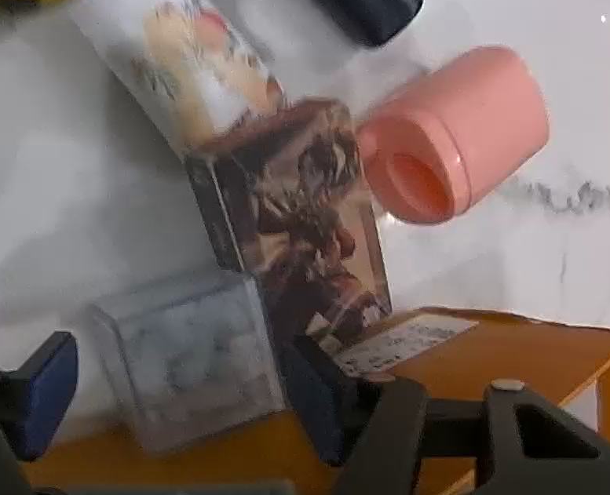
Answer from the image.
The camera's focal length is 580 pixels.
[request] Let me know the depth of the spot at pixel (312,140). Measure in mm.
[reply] 195 mm.
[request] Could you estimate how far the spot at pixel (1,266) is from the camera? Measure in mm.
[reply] 179 mm.
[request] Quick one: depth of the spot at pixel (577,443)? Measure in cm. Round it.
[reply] 8 cm.
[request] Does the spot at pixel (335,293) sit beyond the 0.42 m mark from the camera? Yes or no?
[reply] No.
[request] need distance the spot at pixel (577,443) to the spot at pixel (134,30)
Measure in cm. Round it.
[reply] 17 cm.
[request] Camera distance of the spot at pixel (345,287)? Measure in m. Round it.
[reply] 0.22 m.
